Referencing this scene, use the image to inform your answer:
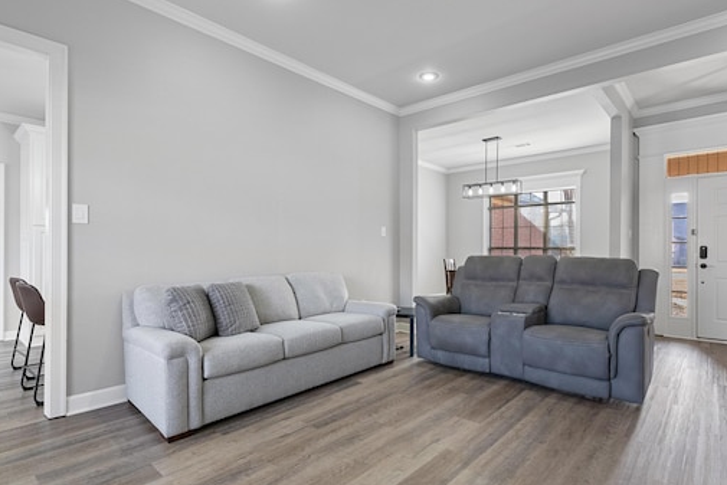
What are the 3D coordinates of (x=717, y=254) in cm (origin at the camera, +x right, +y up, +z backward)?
(430, -14, -467)

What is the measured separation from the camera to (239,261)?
145 inches

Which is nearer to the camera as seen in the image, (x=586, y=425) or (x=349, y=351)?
(x=586, y=425)

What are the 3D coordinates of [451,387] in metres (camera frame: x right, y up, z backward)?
(0.71, -1.16, -3.20)

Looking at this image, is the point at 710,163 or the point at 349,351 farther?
the point at 710,163

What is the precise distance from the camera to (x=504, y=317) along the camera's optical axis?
10.9ft

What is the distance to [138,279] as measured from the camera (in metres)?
3.07

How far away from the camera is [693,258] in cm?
482

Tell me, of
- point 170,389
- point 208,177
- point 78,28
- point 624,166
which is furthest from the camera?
point 624,166

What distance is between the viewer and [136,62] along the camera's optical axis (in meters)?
3.06

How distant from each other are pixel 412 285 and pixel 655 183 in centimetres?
343

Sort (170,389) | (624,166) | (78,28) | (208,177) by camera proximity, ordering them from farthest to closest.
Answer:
(624,166) > (208,177) > (78,28) > (170,389)

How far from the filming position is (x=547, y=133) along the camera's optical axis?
6.22 metres

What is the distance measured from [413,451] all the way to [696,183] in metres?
5.04

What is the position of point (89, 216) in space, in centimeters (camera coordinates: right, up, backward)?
(-183, 17, -286)

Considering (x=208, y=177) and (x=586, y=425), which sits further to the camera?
(x=208, y=177)

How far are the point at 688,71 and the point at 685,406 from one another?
10.9ft

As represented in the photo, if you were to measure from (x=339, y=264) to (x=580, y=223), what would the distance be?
202 inches

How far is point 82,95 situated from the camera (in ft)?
9.30

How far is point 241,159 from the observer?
3.68 metres

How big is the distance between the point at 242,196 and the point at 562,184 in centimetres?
622

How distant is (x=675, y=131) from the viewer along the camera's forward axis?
4.88 meters

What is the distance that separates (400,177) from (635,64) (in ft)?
9.20
